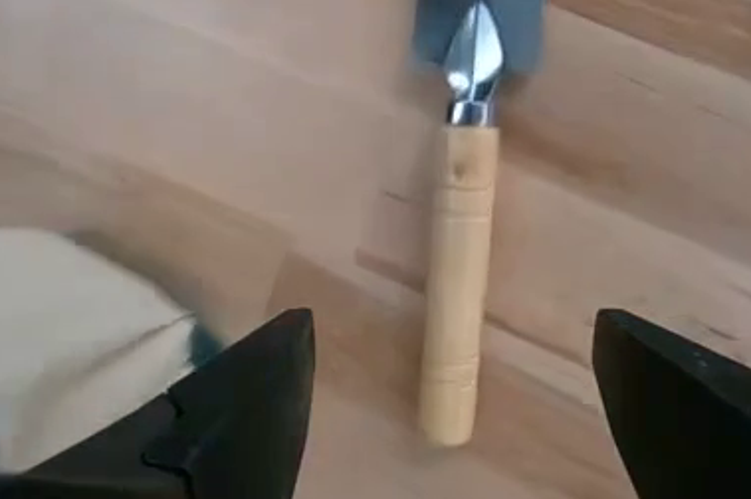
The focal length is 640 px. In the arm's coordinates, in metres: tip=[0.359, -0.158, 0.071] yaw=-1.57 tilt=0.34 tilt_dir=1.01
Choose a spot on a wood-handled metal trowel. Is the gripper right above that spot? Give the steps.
Wood-handled metal trowel: pixel (456, 242)
Going straight down, the gripper lands at: (521, 238)
Offset right in the image ≈ -0.016 m
Offset up in the image ≈ 0.000 m
Image right, in the arm's axes = (cos(yaw), sin(yaw)) = (cos(-1.57), sin(-1.57)) = (0.001, -1.000)
Image up, in the arm's axes = (-sin(yaw), cos(yaw)) = (1.000, 0.001)
Move = offset right · image right + offset up · image up = -0.016 · (0.001, -1.000) + 0.000 · (1.000, 0.001) = (0.000, 0.016) m
Target = tip + move = (0.359, -0.158) + (0.000, 0.016) = (0.359, -0.142) m
Distance to move = √(0.000² + 0.016²) = 0.016 m
Lined up (within 0.02 m)? 0.016 < 0.02, so yes
